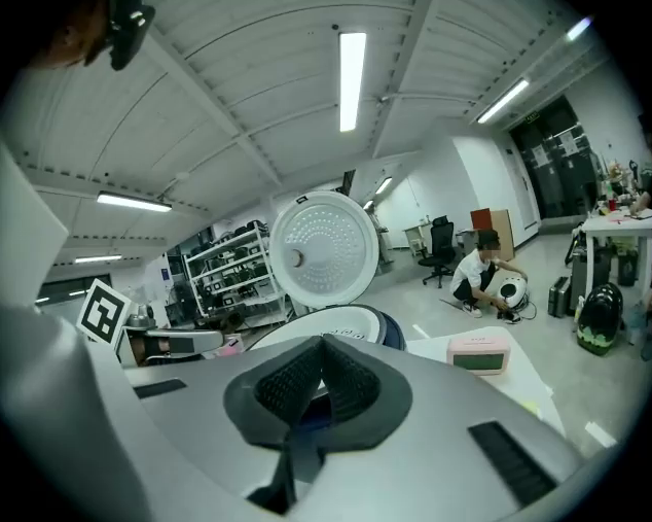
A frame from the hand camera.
Prompt: distance from camera to the surface at x=396, y=271?
A: 3.63 m
B: 7.85 m
Response: A

Prompt: What is the depth value of the surface at x=262, y=257?
A: 1.70 m
B: 2.80 m
Response: B

Prompt: Let me know the depth of the surface at x=341, y=153.
A: 2.75 m
B: 8.21 m
C: 1.59 m
D: 4.75 m
Response: A

Prompt: Can you tell how far the surface at x=227, y=318 is from the camera?
A: 2.44 m
B: 4.09 m
C: 6.87 m
Response: A

Prompt: The surface at x=379, y=326 or the surface at x=225, y=329: which one is farther away from the camera?
A: the surface at x=379, y=326
B: the surface at x=225, y=329
Response: B

